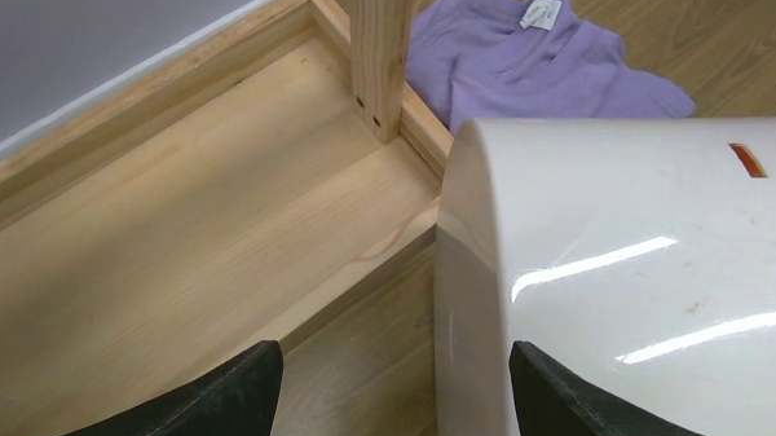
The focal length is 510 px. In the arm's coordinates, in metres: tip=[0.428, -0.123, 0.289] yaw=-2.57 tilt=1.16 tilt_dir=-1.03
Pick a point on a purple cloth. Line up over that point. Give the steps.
Purple cloth: at (474, 66)
Going straight down, the gripper lands at: (385, 405)
Gap right in the image: about 0.072 m
Gap up in the image: about 0.284 m
Image right, in the arm's axes = (cos(yaw), sin(yaw)) = (cos(-2.57), sin(-2.57)) = (-0.841, -0.541)
Image up, in the arm's axes = (-sin(yaw), cos(yaw)) = (0.541, -0.841)
Move = gap right * image right + gap up * image up = 0.072 * (-0.841, -0.541) + 0.284 * (0.541, -0.841) = (0.093, -0.278) m
Goal = tip + move = (0.428, -0.123) + (0.093, -0.278) = (0.521, -0.401) m
Distance to move = sqrt(0.093^2 + (-0.278)^2) = 0.293 m
Lined up already (within 0.02 m)? 0.293 >= 0.02, so no
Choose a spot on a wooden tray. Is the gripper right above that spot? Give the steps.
Wooden tray: at (221, 206)
Going straight down, the gripper lands at: (385, 405)
Gap right in the image: about -0.140 m
Gap up in the image: about 0.163 m
Image right, in the arm's axes = (cos(yaw), sin(yaw)) = (cos(-2.57), sin(-2.57)) = (-0.841, -0.541)
Image up, in the arm's axes = (-sin(yaw), cos(yaw)) = (0.541, -0.841)
Move = gap right * image right + gap up * image up = -0.140 * (-0.841, -0.541) + 0.163 * (0.541, -0.841) = (0.206, -0.061) m
Goal = tip + move = (0.428, -0.123) + (0.206, -0.061) = (0.634, -0.184) m
Distance to move = sqrt(0.206^2 + (-0.061)^2) = 0.215 m
Lined up (within 0.02 m)? 0.215 >= 0.02, so no
